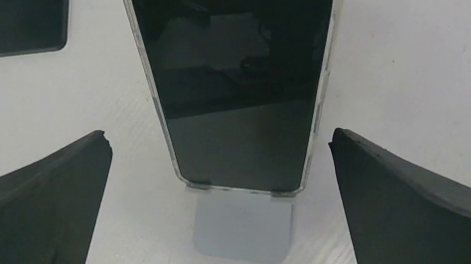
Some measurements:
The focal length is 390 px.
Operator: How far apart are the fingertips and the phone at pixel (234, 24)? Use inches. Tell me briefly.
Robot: 1.7 in, roughly.
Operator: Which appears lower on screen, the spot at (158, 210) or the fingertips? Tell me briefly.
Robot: In the 2D image, the spot at (158, 210) appears lower than the fingertips.
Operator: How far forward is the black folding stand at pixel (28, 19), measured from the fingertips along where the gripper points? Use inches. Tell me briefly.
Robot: 6.9 in from the fingertips.
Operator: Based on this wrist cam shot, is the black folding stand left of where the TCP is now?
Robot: yes
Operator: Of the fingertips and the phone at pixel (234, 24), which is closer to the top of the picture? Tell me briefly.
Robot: The phone at pixel (234, 24) is closer to the top edge than the fingertips.
